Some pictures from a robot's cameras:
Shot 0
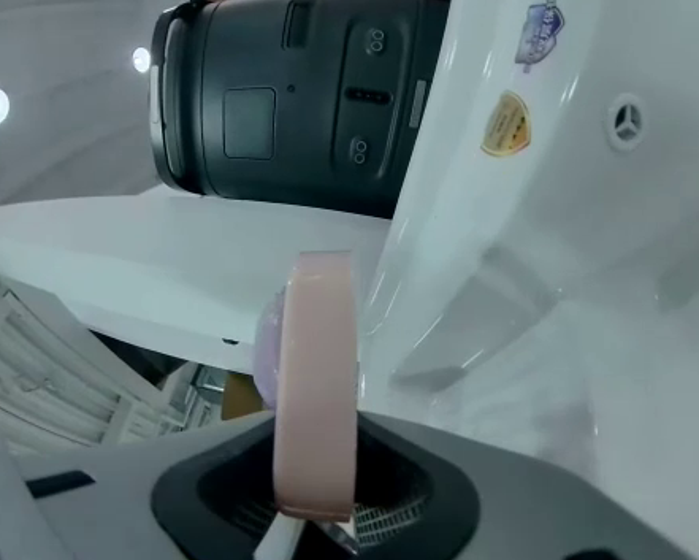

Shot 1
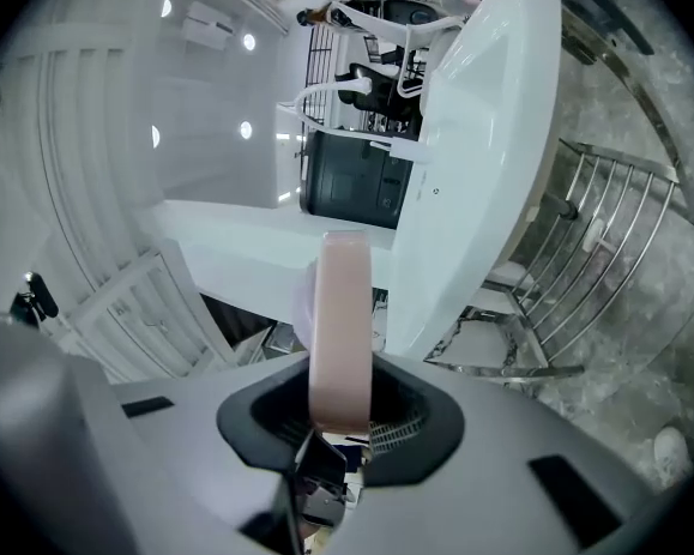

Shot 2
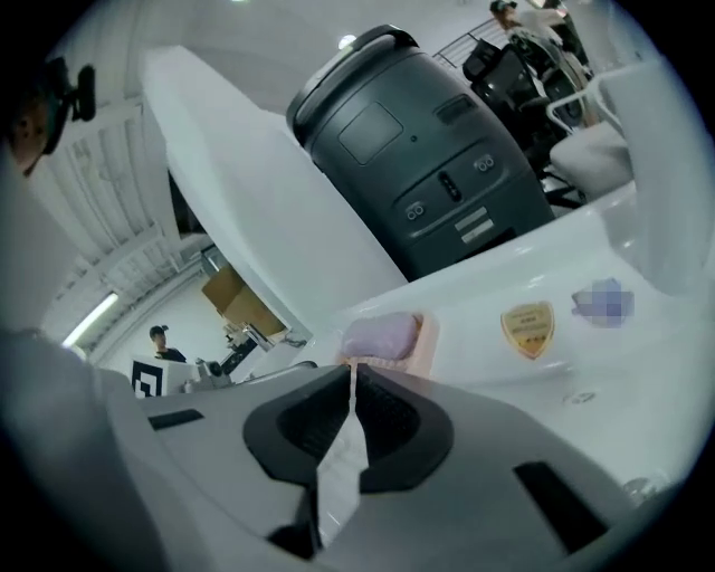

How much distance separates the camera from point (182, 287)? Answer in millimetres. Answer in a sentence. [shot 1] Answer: Looking through the camera, point (182, 287) is about 1493 mm away.
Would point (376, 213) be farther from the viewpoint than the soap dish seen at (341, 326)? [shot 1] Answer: Yes
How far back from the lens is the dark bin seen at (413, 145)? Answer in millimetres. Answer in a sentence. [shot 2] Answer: Relative to the camera, the dark bin seen at (413, 145) sits at a depth of 345 mm.
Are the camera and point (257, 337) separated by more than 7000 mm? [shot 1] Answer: No
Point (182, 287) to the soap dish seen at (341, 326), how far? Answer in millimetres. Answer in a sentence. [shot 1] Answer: The straight-line distance between point (182, 287) and the soap dish seen at (341, 326) is 2209 mm.
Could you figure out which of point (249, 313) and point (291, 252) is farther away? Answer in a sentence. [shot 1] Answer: Looking at point (249, 313) and point (291, 252), the one further back is point (249, 313).
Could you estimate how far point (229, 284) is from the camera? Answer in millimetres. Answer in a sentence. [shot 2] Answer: The depth of point (229, 284) is 1075 mm.
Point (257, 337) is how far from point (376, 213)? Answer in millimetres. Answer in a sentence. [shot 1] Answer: As the crow flies, point (376, 213) to point (257, 337) is 3094 mm.
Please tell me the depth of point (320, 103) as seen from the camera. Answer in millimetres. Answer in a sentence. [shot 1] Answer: The camera is separated from point (320, 103) by 3669 mm.
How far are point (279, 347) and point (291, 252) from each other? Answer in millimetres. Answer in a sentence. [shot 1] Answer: Measured in 3D, the distance from point (279, 347) to point (291, 252) is 1788 mm.
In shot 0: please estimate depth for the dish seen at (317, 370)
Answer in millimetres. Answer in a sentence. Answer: In camera coordinates, the dish seen at (317, 370) has a depth of 80 mm.
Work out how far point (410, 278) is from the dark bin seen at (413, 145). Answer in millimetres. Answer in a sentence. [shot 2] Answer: The segment joining point (410, 278) and the dark bin seen at (413, 145) has a length of 388 mm.
